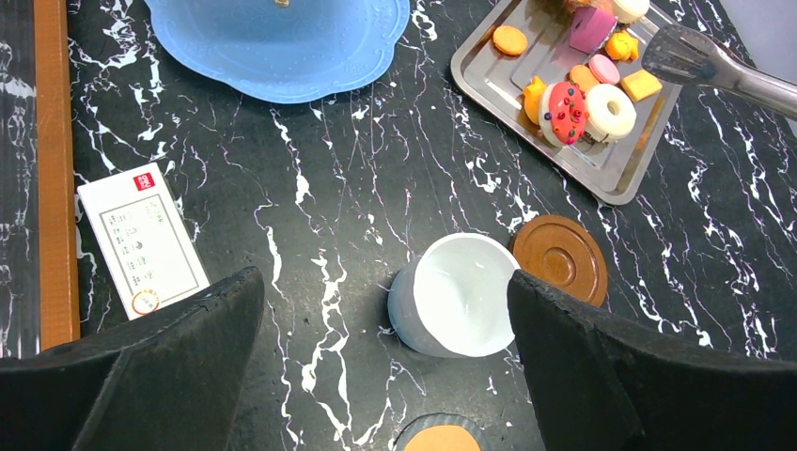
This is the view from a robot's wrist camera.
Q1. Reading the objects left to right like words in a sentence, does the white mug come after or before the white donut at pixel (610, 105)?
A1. Before

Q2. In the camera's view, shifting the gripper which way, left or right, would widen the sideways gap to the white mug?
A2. Left

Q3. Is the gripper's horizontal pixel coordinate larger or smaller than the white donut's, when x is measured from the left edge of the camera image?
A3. Smaller

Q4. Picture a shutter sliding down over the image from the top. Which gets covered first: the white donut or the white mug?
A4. The white donut

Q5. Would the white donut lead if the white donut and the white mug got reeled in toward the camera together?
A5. No

